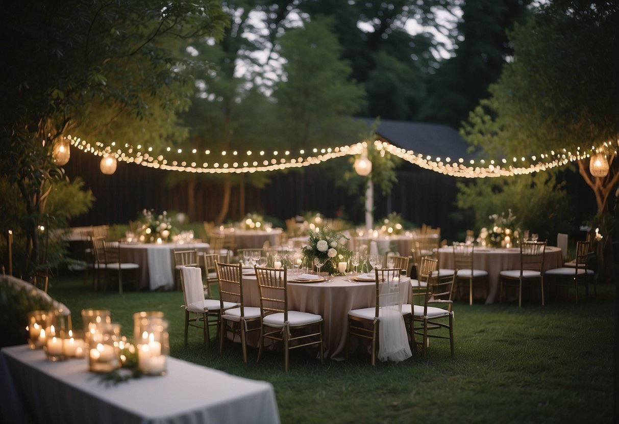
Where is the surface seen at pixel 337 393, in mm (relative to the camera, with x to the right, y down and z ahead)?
(239, 1548, 5211)

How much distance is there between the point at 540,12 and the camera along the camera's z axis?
12547 mm

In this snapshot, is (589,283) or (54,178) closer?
(54,178)

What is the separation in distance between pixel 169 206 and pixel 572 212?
1066cm

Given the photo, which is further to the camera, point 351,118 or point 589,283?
point 351,118

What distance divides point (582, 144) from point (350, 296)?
730cm

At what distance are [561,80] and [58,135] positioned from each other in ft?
29.2

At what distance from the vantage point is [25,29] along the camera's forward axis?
7.12 metres

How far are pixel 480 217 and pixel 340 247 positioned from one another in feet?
28.3

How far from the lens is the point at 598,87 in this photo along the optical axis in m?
11.0

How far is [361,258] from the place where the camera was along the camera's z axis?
7375 millimetres

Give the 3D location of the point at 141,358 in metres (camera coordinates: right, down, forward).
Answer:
(-0.97, 0.85, 3.54)

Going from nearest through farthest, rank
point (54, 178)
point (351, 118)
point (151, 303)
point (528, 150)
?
1. point (54, 178)
2. point (151, 303)
3. point (528, 150)
4. point (351, 118)

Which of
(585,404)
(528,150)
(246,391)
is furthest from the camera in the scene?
(528,150)

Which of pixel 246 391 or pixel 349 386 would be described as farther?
pixel 349 386

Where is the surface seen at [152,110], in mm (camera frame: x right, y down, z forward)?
(-2836, -1834, 11086)

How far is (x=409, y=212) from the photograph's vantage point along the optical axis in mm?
20062

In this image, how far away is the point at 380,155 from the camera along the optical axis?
12344mm

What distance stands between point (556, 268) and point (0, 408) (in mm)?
8434

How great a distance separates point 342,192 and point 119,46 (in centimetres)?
1188

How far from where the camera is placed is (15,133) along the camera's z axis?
7.29m

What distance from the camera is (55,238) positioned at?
29.4ft

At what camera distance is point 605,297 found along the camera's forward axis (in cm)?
1010
